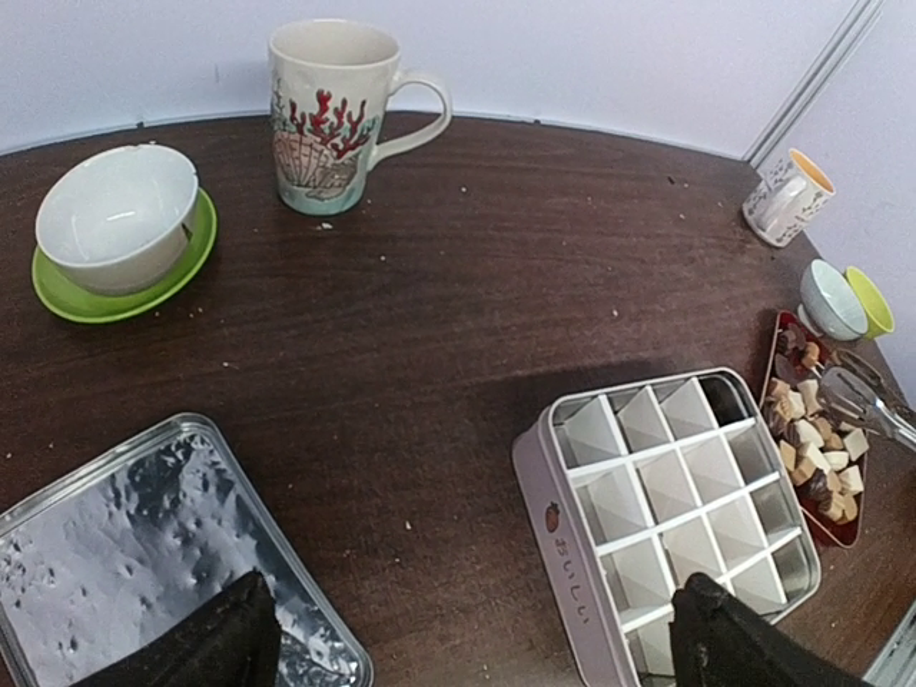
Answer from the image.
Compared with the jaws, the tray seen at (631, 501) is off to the right.
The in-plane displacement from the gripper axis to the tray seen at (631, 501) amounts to 3.6 in to the right and 3.8 in down.
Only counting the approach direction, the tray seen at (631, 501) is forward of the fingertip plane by 5.6 in.
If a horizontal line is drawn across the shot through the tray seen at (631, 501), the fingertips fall below it.
